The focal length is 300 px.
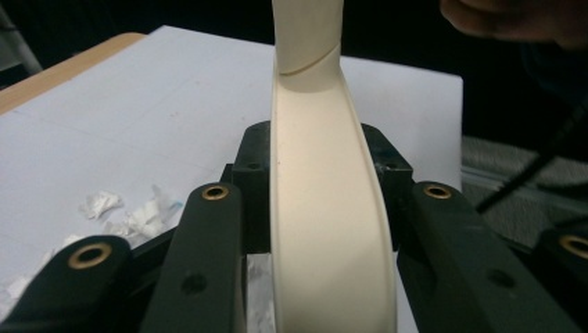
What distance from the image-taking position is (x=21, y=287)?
205 millimetres

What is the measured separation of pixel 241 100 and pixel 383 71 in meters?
0.213

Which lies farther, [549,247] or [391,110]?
[391,110]

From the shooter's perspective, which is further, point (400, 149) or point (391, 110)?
point (391, 110)

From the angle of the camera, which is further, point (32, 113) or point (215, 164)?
point (32, 113)

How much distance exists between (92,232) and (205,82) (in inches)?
9.50

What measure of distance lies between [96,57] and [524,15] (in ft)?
1.854

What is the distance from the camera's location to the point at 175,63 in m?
0.445

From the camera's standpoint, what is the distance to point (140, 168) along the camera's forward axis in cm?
28.9

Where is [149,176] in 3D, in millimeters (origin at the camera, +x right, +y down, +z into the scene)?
(-136, 9, 281)

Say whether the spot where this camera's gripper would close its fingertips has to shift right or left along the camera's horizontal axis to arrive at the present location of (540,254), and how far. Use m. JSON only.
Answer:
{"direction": "right", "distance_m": 0.049}

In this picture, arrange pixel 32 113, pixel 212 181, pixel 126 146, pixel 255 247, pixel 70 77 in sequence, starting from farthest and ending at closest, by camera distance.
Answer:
pixel 70 77 → pixel 32 113 → pixel 126 146 → pixel 212 181 → pixel 255 247

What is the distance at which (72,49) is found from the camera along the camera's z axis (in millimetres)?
1531

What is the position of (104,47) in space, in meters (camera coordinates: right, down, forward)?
(-0.329, -0.207, 0.518)

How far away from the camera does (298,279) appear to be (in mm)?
65

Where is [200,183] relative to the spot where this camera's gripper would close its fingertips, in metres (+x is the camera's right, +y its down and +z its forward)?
(-0.090, 0.020, 0.167)

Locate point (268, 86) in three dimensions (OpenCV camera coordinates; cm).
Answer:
(-3.4, -10.6, 39.9)

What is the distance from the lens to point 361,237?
0.068m

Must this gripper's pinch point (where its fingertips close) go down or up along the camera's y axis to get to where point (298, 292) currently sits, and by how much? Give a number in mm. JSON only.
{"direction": "down", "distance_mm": 31}

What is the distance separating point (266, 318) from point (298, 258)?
14.7 centimetres

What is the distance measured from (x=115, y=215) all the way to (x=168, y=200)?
4.3cm

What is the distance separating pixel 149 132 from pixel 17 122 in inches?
6.11

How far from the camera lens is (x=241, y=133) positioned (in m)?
0.328

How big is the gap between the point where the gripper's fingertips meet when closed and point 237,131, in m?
0.235

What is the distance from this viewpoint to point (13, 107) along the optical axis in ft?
1.256

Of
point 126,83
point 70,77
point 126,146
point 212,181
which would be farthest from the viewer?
point 70,77

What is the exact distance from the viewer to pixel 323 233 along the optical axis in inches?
2.71
